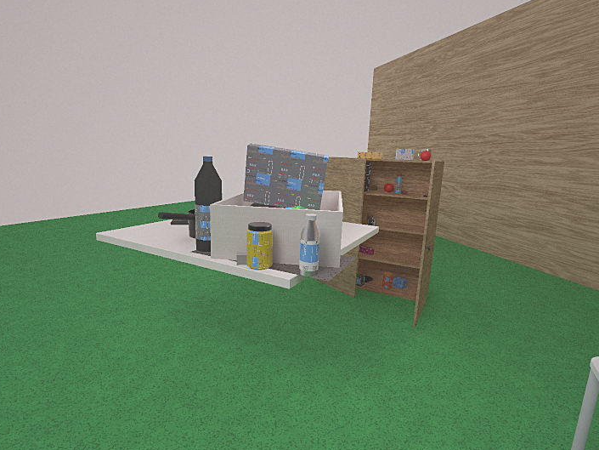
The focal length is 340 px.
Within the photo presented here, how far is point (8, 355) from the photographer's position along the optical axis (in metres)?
1.605

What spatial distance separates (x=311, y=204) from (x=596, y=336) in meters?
2.010

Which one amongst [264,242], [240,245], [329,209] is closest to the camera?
[264,242]

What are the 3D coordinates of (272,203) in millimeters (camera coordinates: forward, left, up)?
(1261, 102, 80)

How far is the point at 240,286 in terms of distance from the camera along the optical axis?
8.335 ft

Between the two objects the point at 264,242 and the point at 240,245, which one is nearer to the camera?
the point at 264,242

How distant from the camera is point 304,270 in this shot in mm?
930

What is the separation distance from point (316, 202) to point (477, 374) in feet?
3.823

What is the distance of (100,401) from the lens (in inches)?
52.60

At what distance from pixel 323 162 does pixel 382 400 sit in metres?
1.009

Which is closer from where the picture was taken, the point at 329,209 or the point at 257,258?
the point at 257,258

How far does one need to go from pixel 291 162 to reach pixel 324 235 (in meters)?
0.335

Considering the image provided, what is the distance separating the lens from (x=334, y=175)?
2.441 m

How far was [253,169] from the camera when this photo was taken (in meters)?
1.222

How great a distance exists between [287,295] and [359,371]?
918mm

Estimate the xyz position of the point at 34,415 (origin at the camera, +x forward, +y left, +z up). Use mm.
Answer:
(1252, 987, -708)

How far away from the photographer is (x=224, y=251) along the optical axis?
41.09 inches

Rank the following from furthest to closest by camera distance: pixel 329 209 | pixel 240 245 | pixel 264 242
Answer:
pixel 329 209, pixel 240 245, pixel 264 242

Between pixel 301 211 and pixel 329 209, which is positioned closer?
pixel 301 211

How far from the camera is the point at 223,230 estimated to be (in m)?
1.031

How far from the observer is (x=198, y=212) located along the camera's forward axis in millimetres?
1102

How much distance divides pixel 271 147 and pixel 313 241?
462 mm

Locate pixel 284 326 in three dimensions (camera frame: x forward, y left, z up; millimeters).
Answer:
(1974, 90, -592)
